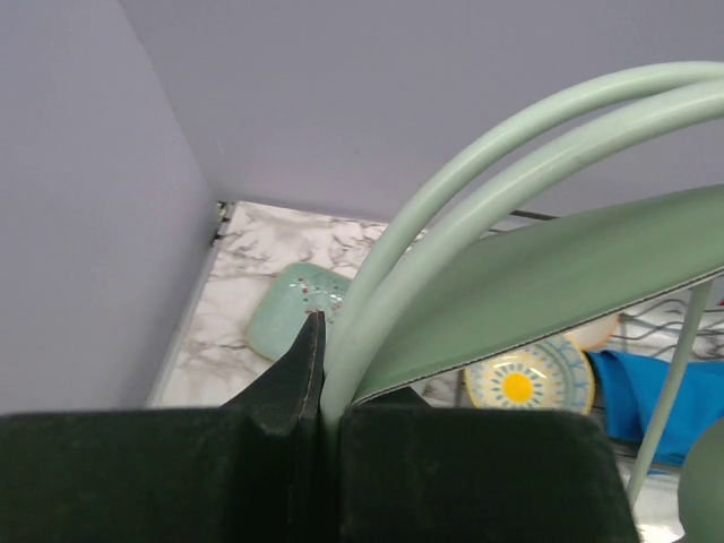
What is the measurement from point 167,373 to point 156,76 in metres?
0.335

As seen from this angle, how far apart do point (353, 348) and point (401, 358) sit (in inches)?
0.41

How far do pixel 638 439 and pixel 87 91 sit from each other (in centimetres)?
60.5

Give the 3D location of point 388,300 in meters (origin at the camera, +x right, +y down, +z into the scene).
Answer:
(0.004, 0.004, 0.075)

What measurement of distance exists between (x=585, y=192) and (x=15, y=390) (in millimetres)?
583

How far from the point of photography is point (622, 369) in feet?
1.483

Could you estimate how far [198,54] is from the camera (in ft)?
1.427

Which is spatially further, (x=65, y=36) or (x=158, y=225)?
(x=158, y=225)

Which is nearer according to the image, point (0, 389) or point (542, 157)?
point (542, 157)

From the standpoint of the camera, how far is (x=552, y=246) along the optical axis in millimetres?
91

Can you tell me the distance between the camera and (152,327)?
537 mm

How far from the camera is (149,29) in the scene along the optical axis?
1.369ft

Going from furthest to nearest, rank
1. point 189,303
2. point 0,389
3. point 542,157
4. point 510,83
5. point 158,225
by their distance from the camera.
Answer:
point 189,303, point 158,225, point 510,83, point 0,389, point 542,157

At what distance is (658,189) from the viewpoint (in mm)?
474

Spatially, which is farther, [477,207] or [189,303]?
[189,303]

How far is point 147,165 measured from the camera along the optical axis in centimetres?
47.6

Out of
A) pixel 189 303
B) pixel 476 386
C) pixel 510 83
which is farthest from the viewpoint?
pixel 189 303

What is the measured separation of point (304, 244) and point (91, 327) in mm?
274

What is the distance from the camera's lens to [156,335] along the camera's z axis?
54.5 centimetres

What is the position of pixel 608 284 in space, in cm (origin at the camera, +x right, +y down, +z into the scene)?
(4.3, 0.1, 7.8)

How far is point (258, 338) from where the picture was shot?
524 millimetres

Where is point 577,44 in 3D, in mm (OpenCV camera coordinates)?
(172, -188, 356)

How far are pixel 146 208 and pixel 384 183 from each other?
27.9 cm
